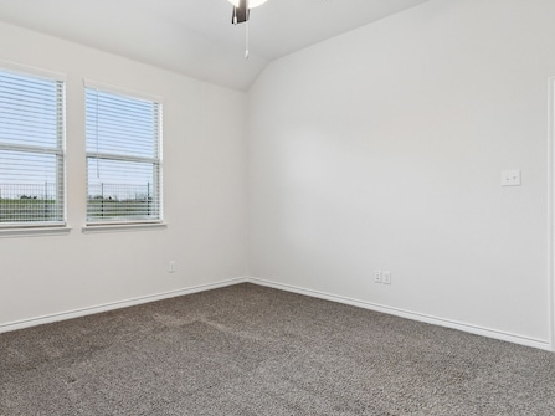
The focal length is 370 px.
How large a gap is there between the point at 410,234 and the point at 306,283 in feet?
4.65

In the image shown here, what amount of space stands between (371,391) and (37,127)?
134 inches

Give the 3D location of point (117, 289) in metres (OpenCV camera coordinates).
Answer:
(-1.69, 0.86, 3.74)

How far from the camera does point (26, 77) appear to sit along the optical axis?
10.2ft

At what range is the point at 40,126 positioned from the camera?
319cm

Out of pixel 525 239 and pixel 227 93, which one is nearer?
pixel 525 239

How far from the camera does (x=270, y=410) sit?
198 cm

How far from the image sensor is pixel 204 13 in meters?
3.54

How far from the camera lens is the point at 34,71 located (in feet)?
10.2

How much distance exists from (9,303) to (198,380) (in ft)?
6.44

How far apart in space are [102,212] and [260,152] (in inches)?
86.1

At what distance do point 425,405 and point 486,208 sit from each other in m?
1.80

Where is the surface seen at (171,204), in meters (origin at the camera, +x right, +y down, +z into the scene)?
(-1.25, -0.04, 4.26)

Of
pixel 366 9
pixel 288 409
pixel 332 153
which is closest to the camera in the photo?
pixel 288 409

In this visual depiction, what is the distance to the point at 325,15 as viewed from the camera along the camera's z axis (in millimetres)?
3663

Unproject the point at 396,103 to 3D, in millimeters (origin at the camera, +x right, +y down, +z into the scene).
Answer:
(1140, -1012, 3741)

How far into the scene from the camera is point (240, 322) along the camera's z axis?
344cm

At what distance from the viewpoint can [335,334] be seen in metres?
3.18

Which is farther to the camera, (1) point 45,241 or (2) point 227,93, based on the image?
(2) point 227,93

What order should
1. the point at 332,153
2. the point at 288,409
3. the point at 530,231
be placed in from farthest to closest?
1. the point at 332,153
2. the point at 530,231
3. the point at 288,409

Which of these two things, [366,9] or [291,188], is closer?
[366,9]

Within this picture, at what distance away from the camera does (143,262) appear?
13.1ft

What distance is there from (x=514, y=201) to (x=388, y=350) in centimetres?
153
